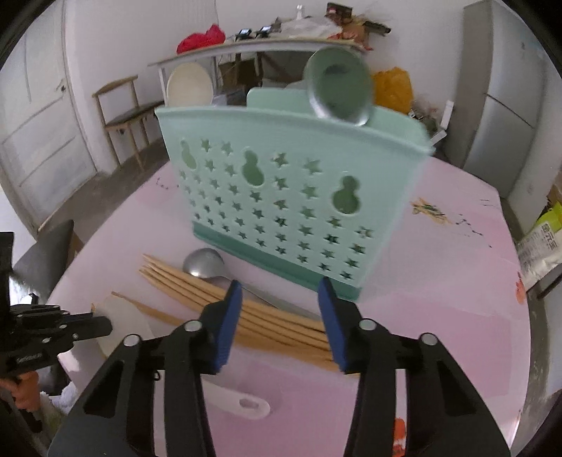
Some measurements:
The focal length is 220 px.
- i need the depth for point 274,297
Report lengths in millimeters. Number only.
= 185
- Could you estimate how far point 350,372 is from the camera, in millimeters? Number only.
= 64
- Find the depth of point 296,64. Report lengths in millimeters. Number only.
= 1464
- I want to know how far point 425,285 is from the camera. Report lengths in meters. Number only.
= 0.184
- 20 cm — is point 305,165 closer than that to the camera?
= Yes
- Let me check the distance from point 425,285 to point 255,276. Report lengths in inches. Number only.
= 7.0
